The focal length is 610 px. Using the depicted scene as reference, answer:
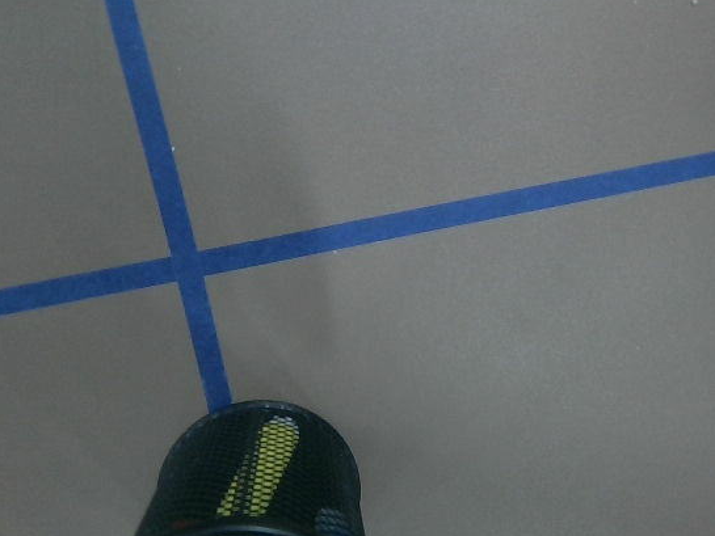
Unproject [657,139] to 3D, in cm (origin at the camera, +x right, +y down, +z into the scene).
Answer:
(12.3, -5.3, 24.4)

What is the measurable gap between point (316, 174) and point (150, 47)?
0.07 metres

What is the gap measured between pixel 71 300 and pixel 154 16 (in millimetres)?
110

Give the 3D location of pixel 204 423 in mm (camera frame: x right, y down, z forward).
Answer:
(-60, 61, 240)

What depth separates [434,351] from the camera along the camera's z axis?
24.9cm

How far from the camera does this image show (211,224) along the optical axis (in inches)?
9.20

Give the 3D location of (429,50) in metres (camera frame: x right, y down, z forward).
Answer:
(0.028, -0.084, 0.231)

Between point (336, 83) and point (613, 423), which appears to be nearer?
point (336, 83)

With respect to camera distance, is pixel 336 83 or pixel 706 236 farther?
pixel 706 236

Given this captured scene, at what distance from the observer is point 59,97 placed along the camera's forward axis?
22.2 cm

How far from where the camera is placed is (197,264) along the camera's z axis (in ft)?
0.77

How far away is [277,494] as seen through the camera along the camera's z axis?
19.5 cm

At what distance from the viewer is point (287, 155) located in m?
0.23

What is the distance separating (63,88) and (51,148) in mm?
22

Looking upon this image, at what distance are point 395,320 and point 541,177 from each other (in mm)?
82

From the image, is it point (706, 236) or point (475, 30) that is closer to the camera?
point (475, 30)

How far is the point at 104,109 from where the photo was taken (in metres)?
0.22

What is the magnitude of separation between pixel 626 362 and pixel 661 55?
0.13 metres

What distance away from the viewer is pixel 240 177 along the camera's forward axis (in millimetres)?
232

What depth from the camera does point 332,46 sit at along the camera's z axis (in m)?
0.23

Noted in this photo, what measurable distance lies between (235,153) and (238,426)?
10.3cm
